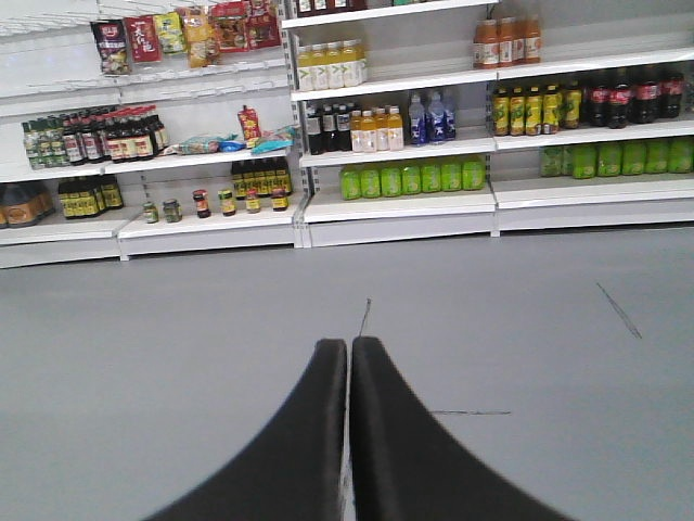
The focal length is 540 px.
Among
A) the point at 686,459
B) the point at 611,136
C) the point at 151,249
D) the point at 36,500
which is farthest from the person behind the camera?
the point at 151,249

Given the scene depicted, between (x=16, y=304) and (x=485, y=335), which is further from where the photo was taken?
(x=16, y=304)

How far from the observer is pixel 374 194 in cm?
258.2

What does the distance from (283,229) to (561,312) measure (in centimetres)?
125.5

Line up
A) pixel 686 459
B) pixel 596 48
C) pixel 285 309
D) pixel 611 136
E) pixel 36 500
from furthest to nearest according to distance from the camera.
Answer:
pixel 596 48
pixel 611 136
pixel 285 309
pixel 36 500
pixel 686 459

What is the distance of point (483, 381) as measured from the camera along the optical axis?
152.0cm

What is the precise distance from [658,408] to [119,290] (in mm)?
2022

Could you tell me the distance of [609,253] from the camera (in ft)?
7.00

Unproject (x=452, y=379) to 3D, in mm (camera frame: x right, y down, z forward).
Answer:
(307, 384, 1540)

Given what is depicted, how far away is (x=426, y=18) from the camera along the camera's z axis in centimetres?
240.7

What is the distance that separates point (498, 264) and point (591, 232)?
1.608ft

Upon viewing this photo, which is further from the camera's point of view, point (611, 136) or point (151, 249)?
point (151, 249)

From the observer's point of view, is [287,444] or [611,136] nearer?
[287,444]

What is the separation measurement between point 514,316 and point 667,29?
4.941 feet

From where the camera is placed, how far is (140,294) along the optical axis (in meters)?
2.26

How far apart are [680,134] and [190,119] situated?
7.271 feet

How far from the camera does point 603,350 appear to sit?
1.60m

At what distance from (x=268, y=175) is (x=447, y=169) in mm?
872

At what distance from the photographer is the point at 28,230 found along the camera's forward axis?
2738 millimetres

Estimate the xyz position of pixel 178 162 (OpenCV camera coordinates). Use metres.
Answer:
(-0.771, -0.384, 2.489)

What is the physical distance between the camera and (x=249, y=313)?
2.01 m

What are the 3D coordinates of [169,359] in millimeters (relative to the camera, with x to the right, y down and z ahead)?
(-583, 381, 1793)

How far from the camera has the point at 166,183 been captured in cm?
285.6
